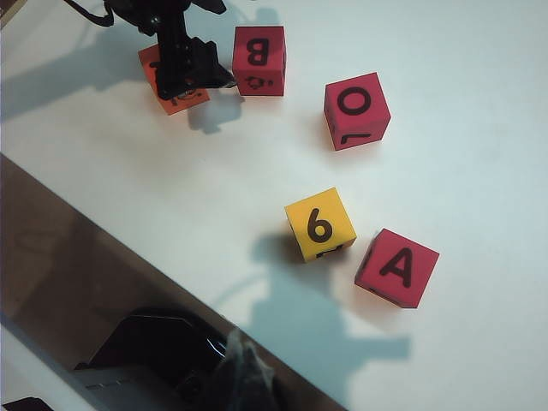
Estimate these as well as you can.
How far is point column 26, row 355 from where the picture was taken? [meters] 0.389 m.
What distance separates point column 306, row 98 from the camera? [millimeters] 434 mm.
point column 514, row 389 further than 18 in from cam No.
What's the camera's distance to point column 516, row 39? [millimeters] 431 mm.
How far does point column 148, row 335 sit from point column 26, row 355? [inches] 25.5 in.
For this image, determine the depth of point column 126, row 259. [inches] 46.5 in.
